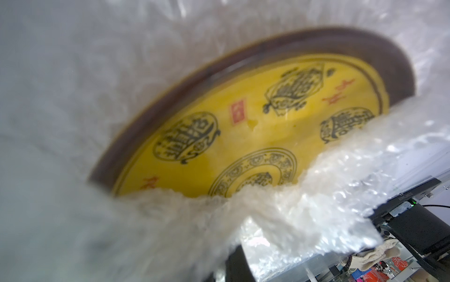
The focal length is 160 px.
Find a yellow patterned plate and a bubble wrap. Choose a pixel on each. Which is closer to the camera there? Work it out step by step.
Yellow patterned plate: at (241, 126), depth: about 6.2 cm
Bubble wrap: at (91, 58), depth: about 3.9 cm
Comparison: 3.9 < 6.2
Closer: bubble wrap
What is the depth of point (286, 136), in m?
0.07
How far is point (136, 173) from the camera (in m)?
0.06
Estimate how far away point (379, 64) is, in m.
0.06
